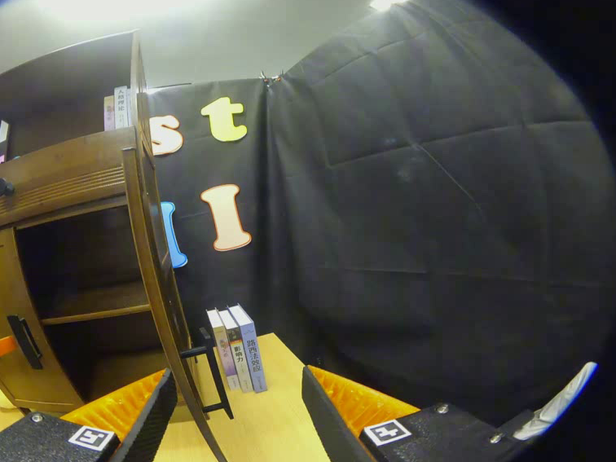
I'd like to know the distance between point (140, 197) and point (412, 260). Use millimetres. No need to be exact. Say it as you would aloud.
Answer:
five hundred eighty-eight millimetres
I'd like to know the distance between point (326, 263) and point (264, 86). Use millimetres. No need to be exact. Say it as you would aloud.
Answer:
one thousand sixteen millimetres
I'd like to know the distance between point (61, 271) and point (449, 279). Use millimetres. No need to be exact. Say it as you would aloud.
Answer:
one thousand four millimetres
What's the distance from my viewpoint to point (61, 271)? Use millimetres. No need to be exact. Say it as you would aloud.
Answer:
four hundred eighty millimetres
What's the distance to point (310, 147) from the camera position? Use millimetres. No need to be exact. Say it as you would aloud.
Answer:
eight hundred eighty-seven millimetres
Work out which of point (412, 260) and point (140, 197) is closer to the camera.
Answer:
point (140, 197)
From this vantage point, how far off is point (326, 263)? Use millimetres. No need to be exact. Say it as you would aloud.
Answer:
eight hundred forty-two millimetres
